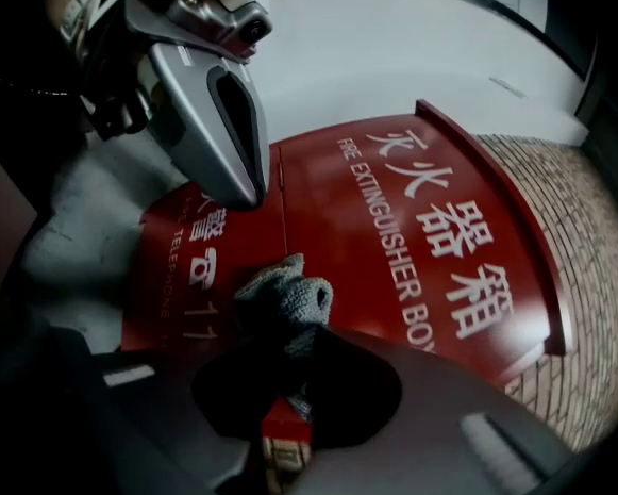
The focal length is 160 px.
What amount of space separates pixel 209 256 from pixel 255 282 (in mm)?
82

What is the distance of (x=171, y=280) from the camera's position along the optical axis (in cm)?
15.8

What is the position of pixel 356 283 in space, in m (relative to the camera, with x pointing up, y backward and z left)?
(-0.026, -0.111, -0.034)

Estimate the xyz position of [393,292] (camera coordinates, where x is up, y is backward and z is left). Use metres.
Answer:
(-0.031, -0.102, -0.058)

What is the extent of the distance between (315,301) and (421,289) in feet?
0.243

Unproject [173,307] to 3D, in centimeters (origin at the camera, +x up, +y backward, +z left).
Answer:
(-6.8, -14.3, 15.2)

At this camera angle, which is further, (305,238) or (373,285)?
(305,238)

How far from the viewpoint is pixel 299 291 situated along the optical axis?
102 millimetres

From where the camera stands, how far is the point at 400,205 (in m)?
0.124

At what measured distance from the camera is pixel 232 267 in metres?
0.144

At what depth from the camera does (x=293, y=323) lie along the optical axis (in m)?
0.094

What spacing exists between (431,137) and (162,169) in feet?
1.901

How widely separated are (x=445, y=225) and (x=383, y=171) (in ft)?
0.247

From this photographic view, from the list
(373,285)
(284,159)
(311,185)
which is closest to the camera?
(373,285)

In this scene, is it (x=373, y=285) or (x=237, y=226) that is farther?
(x=237, y=226)

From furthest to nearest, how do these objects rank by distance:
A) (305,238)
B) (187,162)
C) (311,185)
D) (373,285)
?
(311,185), (305,238), (373,285), (187,162)

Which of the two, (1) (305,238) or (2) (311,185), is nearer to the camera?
(1) (305,238)

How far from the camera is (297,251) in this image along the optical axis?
13.3cm

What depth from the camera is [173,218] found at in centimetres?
20.6

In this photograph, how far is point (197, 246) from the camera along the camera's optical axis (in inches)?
6.61

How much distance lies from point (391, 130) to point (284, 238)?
19.2 centimetres

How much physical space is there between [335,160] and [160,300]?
271mm

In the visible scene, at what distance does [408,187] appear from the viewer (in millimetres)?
128
